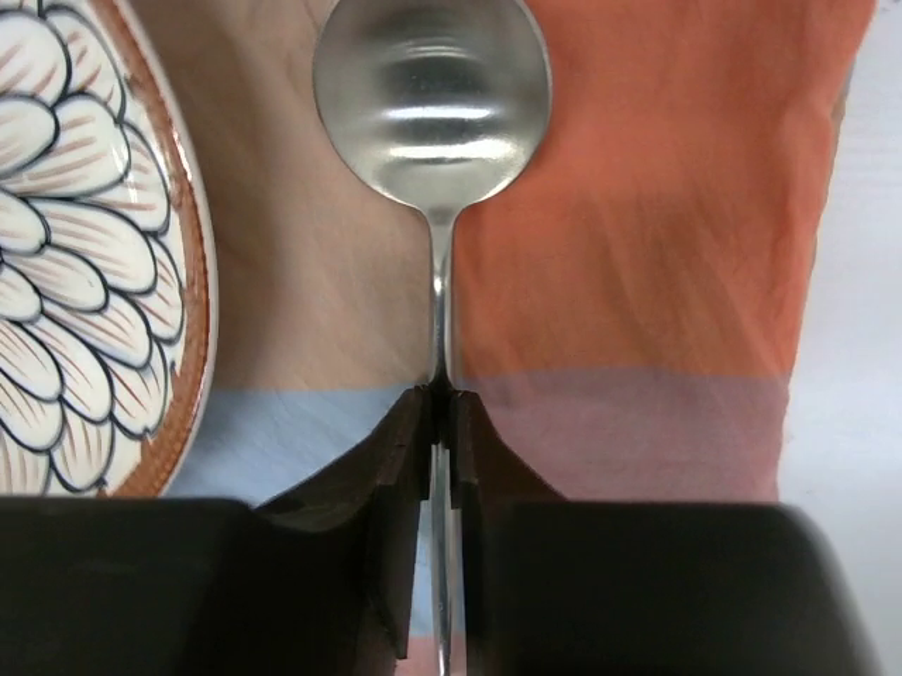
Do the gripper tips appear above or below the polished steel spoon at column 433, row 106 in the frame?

Below

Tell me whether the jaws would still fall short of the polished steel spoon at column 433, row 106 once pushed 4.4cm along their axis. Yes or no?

No

